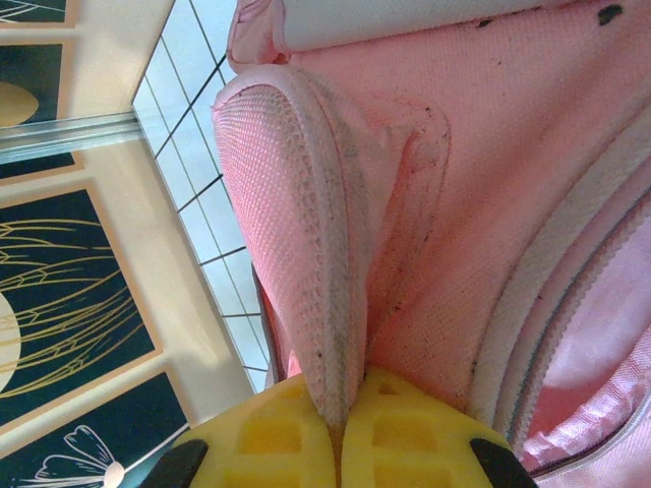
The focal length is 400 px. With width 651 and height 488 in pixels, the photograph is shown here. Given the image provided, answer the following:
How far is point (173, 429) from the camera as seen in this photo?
71.4 centimetres

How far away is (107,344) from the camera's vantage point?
0.676 m

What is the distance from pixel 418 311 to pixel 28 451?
2.438 ft

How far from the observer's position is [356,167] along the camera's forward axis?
0.275 feet

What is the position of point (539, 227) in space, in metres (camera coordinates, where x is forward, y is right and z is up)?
(0.079, 0.042, 0.004)

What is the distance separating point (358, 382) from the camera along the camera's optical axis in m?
0.078

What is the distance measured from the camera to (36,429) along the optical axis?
0.604 metres

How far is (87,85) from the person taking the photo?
583 mm

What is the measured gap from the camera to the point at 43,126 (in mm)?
641

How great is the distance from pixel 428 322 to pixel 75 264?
72.6 cm

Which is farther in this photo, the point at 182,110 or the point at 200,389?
the point at 200,389

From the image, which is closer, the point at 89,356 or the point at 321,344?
the point at 321,344

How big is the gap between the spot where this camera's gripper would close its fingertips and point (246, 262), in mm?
490

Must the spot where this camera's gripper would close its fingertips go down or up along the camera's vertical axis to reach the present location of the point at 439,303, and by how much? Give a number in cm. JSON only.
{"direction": "up", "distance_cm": 2.2}

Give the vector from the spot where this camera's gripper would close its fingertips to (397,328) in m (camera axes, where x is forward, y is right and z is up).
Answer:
(0.001, 0.015, 0.016)

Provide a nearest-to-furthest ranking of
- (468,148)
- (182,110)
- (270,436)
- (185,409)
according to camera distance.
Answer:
(270,436), (468,148), (182,110), (185,409)

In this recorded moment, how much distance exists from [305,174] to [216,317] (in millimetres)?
732

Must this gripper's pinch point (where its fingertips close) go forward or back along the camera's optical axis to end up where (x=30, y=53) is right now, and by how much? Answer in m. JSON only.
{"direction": "forward", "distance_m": 0.376}

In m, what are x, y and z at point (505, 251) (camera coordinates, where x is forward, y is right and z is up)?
(0.081, 0.037, -0.001)

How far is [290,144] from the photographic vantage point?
0.084 metres

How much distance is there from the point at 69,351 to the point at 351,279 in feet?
2.368

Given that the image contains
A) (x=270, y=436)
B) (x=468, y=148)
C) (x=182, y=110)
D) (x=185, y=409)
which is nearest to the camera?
(x=270, y=436)

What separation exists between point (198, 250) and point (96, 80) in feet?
0.967

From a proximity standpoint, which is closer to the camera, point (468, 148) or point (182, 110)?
point (468, 148)

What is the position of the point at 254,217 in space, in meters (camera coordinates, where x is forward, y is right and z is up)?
(0.097, -0.017, 0.008)

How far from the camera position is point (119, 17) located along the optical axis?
463 mm

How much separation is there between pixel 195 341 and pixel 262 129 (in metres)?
0.733
